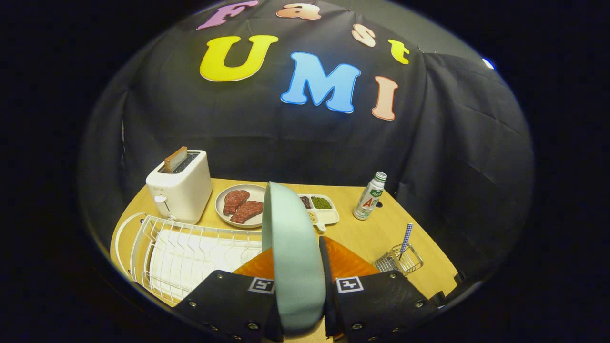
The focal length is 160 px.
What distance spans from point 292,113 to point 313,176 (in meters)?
0.37

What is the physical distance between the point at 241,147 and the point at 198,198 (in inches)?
13.37

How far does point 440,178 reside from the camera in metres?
0.69

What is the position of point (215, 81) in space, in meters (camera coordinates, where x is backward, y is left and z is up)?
(-0.429, 0.385, 0.455)

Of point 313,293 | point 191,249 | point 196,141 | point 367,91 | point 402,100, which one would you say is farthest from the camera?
point 402,100

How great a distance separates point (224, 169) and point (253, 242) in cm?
44.1

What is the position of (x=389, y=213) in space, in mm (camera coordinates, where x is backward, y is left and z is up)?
(-565, -330, -169)

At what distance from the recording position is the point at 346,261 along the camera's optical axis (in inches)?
3.48

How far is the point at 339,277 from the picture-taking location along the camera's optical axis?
0.231ft

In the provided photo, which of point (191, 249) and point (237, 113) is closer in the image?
point (191, 249)

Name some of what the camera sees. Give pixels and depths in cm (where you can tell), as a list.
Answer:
- spoon (405, 239): 29.4 cm
- white wire dish rack (191, 252)
- small wire basket (399, 260)
- white toaster (180, 187): 26.1 cm
- wooden table (371, 231): 46.1 cm
- pale green plate (291, 247): 8.3 cm

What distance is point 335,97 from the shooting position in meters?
0.63

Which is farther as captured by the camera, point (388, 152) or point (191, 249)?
point (388, 152)

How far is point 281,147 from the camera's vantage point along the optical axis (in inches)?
26.52

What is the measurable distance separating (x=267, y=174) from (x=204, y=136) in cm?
35.5

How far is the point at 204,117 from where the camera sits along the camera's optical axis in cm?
49.2

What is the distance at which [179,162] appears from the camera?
1.043 feet

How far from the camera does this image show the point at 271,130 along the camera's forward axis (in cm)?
62.1
